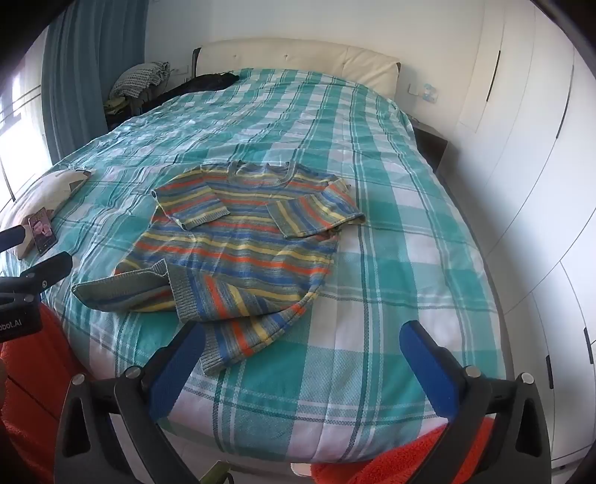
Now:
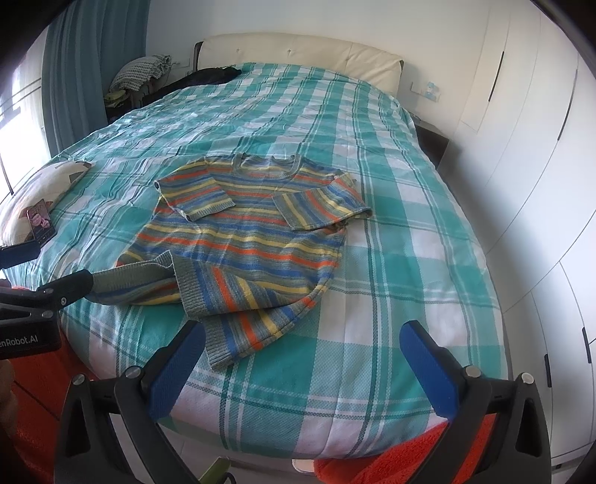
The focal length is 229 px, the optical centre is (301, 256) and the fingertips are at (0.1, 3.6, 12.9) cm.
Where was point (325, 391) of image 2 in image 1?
[315, 397]
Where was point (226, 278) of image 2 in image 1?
[218, 286]
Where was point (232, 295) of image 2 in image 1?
[223, 302]
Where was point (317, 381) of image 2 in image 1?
[307, 386]
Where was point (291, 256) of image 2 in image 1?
[283, 264]
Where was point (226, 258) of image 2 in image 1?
[220, 266]
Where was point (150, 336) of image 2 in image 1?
[146, 341]
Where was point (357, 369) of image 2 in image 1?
[347, 375]
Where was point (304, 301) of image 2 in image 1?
[294, 308]
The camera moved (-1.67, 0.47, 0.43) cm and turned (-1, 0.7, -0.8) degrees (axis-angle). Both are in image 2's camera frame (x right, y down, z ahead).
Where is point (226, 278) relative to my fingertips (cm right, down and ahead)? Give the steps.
Same point in image 1: (218, 286)
Lens distortion: too large to triangulate
Depth ≈ 28.2 cm
Right of the camera ≈ -9.7 cm
Down from the camera ≈ 2.9 cm
Offset = (right, down, depth) - fingertips = (-9.7, 2.9, 28.2) - (0.1, 3.6, 12.9) = (-9.8, -0.7, 15.3) cm
Between the fingers? no
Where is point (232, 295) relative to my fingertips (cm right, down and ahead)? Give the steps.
Same point in image 1: (223, 302)
Lens distortion: too large to triangulate
Depth ≈ 27.0 cm
Right of the camera ≈ -8.6 cm
Down from the camera ≈ 4.8 cm
Offset = (right, down, depth) - fingertips = (-8.6, 4.8, 27.0) - (0.1, 3.6, 12.9) = (-8.7, 1.2, 14.1) cm
Between the fingers? no
